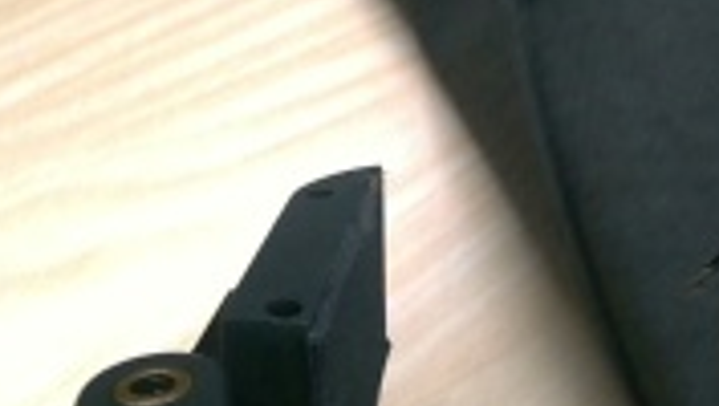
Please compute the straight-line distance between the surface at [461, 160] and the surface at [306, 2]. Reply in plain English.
Approximately 6.3 cm.
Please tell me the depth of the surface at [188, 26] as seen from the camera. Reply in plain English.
22.9 cm.
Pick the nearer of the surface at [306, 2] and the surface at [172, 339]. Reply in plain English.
That's the surface at [172, 339].
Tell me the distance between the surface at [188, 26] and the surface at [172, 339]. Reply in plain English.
I get 8.6 cm.
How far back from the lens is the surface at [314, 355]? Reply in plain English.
I'd estimate 7.5 cm.
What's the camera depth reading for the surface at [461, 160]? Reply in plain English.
About 21.2 cm.
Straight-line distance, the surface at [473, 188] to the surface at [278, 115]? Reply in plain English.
Around 5.0 cm, point to point.
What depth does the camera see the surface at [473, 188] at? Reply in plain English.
Estimated at 20.7 cm.
